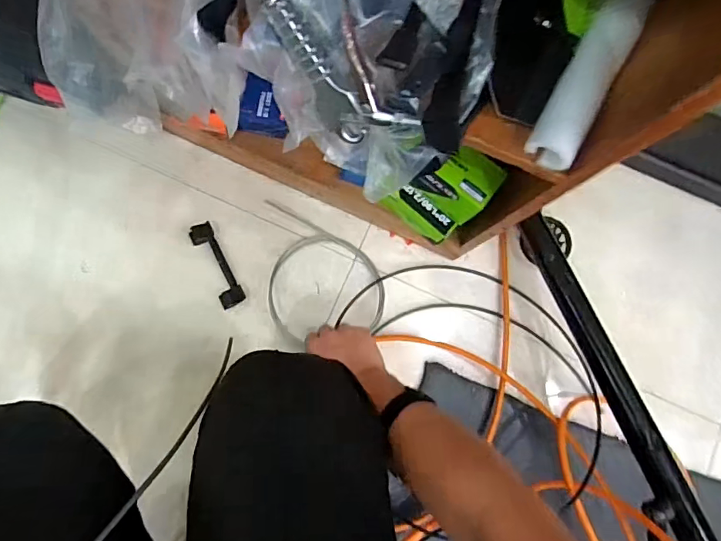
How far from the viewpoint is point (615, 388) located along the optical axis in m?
0.629

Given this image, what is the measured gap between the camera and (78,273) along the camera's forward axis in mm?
680

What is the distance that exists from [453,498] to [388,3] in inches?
14.17

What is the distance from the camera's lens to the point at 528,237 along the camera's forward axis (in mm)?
716

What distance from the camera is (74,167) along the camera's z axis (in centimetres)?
70.3

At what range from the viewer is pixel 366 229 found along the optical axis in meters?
0.739

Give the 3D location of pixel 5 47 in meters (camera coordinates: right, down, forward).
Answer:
(-0.448, -0.282, 0.570)

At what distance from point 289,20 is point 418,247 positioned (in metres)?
0.452

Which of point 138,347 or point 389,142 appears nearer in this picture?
point 389,142

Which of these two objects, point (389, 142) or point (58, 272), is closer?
point (389, 142)

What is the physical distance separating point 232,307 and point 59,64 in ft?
1.209

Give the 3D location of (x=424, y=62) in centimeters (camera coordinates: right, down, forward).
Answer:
(4.8, -16.0, 37.7)

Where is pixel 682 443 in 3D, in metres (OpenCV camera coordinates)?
(0.482, 0.260, 0.772)

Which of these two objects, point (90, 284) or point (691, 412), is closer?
point (90, 284)

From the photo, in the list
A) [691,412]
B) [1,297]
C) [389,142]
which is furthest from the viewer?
[691,412]

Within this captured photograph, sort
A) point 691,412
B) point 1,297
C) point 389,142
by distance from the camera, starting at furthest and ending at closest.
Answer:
point 691,412 → point 1,297 → point 389,142

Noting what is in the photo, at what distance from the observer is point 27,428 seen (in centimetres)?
34.7

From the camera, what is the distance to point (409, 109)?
1.208 feet

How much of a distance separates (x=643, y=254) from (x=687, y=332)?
13.1cm

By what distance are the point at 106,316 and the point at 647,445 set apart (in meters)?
0.726

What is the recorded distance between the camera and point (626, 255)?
76.2 cm

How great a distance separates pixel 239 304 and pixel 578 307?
1.532 feet

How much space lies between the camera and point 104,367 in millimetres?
663
